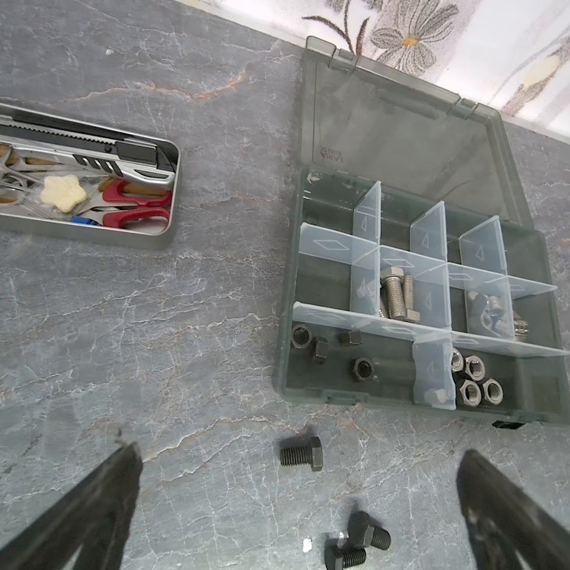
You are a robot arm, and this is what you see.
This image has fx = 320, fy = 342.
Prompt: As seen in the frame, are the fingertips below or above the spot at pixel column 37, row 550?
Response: Above

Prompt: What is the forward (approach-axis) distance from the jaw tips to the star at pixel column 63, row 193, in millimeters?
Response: Approx. 194 mm

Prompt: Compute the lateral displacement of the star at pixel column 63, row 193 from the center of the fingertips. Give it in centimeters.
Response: Left 18.5 cm

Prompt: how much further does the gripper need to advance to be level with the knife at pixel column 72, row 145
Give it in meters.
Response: Approx. 0.213 m

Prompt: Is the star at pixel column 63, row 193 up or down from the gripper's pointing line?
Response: Up

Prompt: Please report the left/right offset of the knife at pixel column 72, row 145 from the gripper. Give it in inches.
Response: Left 7.1 in

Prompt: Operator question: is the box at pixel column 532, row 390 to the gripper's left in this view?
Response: No

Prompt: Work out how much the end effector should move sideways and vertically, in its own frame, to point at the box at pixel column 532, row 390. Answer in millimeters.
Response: Right 252 mm and down 161 mm

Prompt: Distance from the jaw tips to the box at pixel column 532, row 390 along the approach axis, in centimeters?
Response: Approx. 19.1 cm

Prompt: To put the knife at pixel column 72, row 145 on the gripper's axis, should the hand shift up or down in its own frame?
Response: Up

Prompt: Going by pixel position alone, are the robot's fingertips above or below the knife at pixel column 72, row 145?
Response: Below

